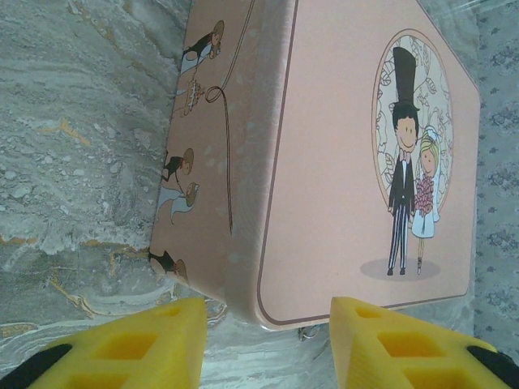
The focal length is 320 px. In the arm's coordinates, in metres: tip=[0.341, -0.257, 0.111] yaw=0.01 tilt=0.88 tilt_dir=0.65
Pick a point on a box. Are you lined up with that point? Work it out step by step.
Box: pixel (318, 182)
Spot straight below the gripper: (248, 307)
Error right in the image: about 0.033 m
Error up in the image: about 0.040 m
Image right, in the arm's axes = (cos(yaw), sin(yaw)) = (cos(0.01), sin(0.01)) = (1.000, 0.010)
Image up, in the arm's axes = (-sin(yaw), cos(yaw)) = (-0.010, 1.000)
Move = error right * image right + error up * image up = 0.033 * (1.000, 0.010) + 0.040 * (-0.010, 1.000) = (0.033, 0.040) m
Goal = tip + move = (0.341, -0.257) + (0.033, 0.040) = (0.374, -0.217) m
Length of the move = sqrt(0.033^2 + 0.040^2) = 0.052 m
Lined up (within 0.02 m)? 0.052 >= 0.02, so no
